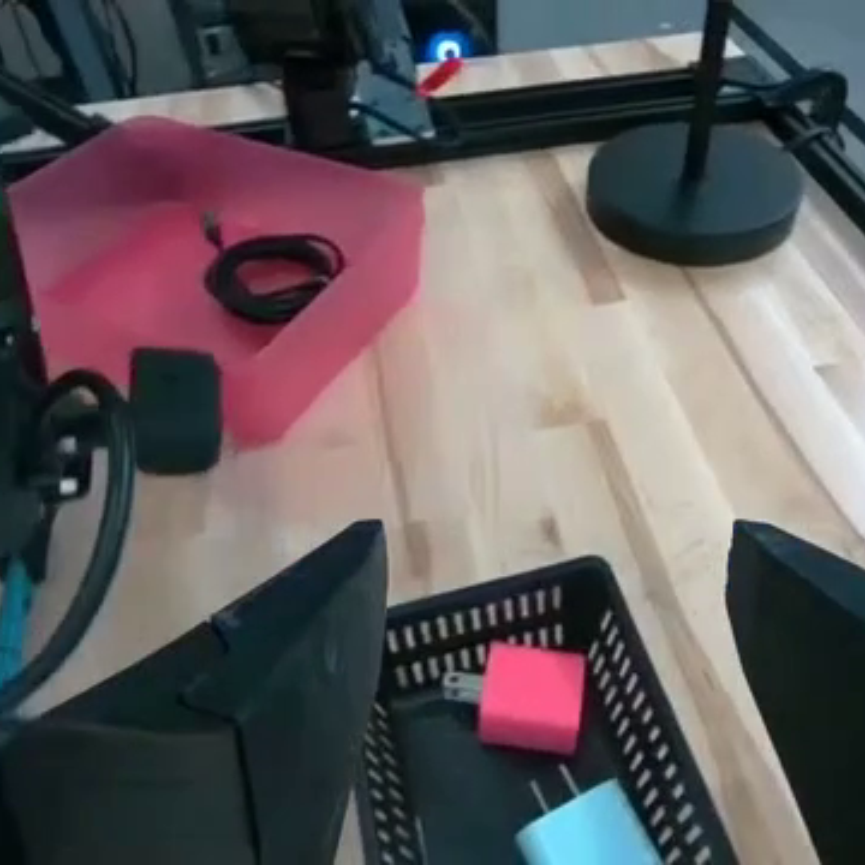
Would someone who claims the mint-green cube located at (587,827) lies right of the image centre be mistaken?

No

If the robot collected items in top-down order as shown in the photo, which of the pink cube located at (532,693) or the mint-green cube located at (587,827) would be collected later?

The mint-green cube

